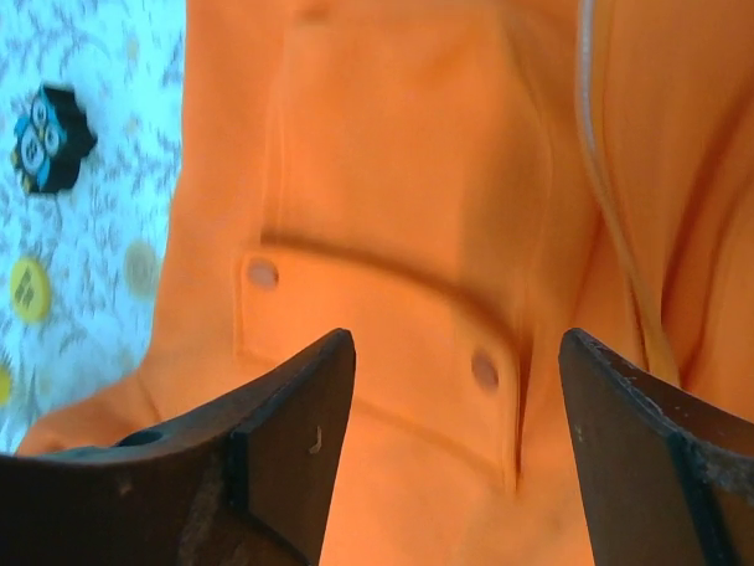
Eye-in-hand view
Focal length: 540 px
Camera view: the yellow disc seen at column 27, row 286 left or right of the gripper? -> left
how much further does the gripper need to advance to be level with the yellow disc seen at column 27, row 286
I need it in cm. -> about 16.9 cm
